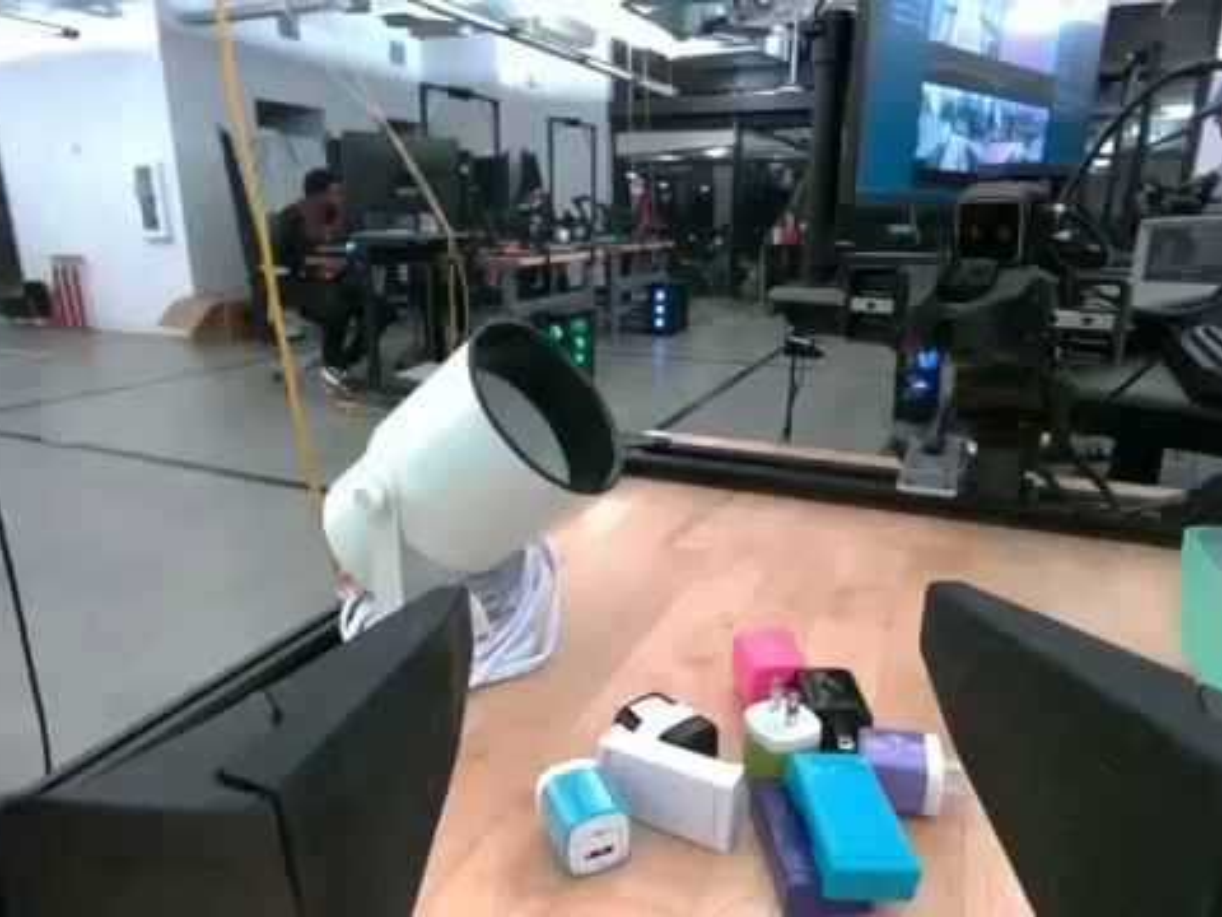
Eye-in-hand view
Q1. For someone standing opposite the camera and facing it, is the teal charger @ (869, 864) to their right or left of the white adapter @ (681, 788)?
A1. left

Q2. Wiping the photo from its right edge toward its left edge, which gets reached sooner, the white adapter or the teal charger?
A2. the teal charger

